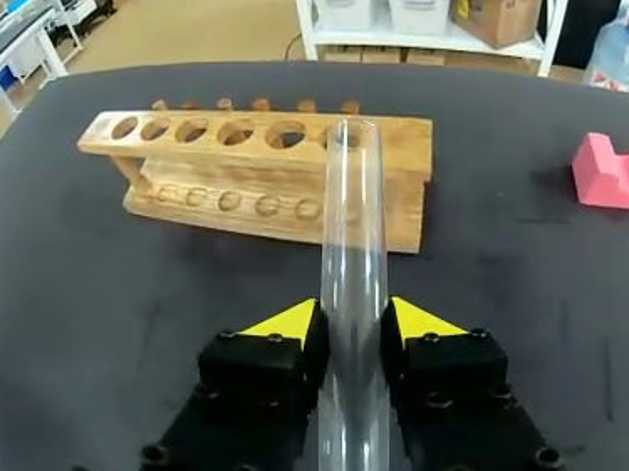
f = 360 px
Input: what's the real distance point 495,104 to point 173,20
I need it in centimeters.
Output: 283 centimeters.
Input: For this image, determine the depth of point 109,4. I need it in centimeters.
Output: 267 centimeters.
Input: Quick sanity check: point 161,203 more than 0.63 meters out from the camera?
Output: No.
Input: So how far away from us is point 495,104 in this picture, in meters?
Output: 0.28 meters.
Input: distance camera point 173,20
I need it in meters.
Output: 2.27 meters.
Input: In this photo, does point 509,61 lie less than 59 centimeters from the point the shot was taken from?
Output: No.
